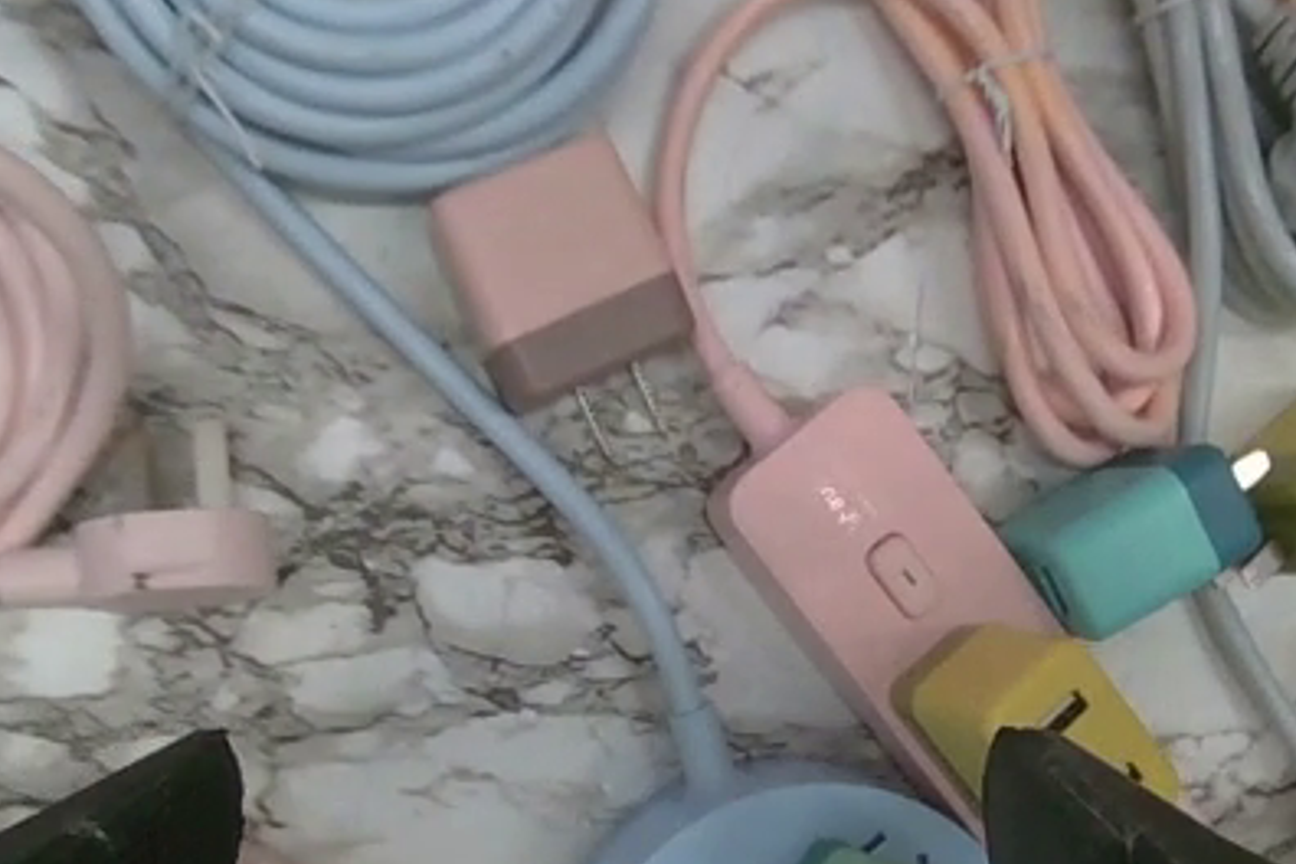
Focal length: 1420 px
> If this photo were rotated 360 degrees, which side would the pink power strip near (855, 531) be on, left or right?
Right.
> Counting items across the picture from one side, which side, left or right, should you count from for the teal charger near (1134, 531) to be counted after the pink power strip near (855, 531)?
Left.
